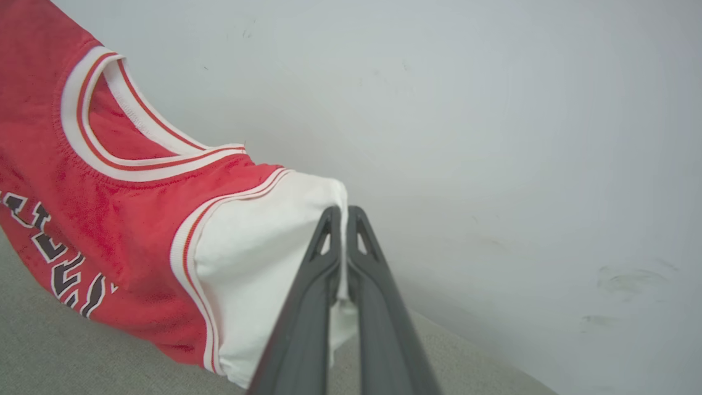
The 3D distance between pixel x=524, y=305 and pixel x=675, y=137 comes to 35 centimetres.
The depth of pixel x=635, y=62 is 35 centimetres.
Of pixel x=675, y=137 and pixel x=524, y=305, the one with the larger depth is pixel x=524, y=305.
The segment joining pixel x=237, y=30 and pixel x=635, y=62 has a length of 58 centimetres.
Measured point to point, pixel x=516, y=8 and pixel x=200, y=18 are 52 centimetres apart.
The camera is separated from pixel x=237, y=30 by 52 centimetres.
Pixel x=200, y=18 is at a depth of 54 centimetres.
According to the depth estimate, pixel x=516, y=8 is 37 centimetres from the camera.
